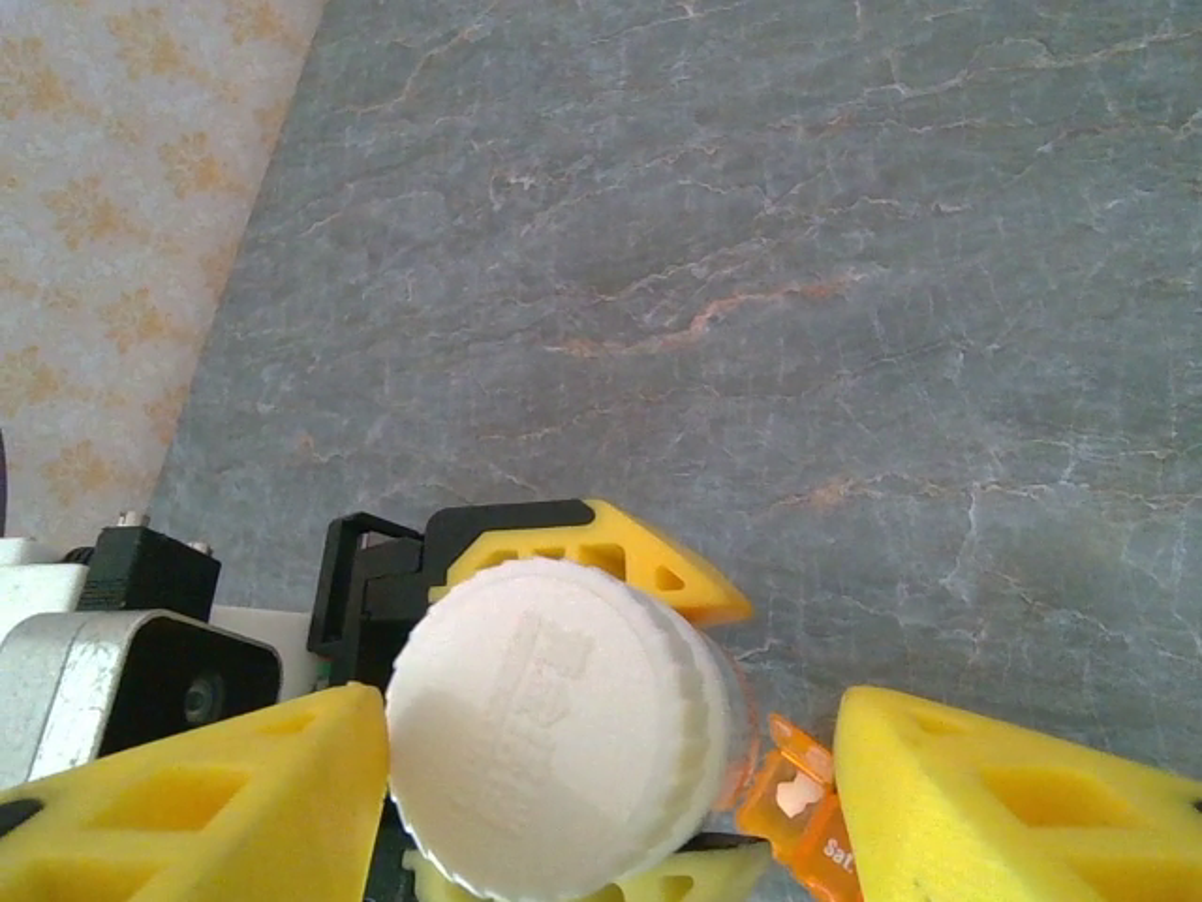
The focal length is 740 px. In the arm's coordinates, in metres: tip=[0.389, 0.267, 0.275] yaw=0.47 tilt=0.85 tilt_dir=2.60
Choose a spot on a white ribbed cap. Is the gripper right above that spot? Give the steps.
White ribbed cap: at (560, 705)
Where the gripper would land: (611, 721)
Offset right in the image ~ -0.003 m
Offset up in the image ~ 0.003 m
Image right, in the arm's axes = (cos(yaw), sin(yaw)) = (cos(0.47), sin(0.47)) = (0.892, 0.453)
Image up, in the arm's axes = (-sin(yaw), cos(yaw)) = (-0.453, 0.892)
Move = offset right * image right + offset up * image up = -0.003 * (0.892, 0.453) + 0.003 * (-0.453, 0.892) = (-0.004, 0.001) m
Goal = tip + move = (0.389, 0.267) + (-0.004, 0.001) = (0.385, 0.268) m
Length of the move = sqrt((-0.004)**2 + 0.001**2) = 0.004 m
Lined up (within 0.02 m)? 0.004 < 0.02, so yes
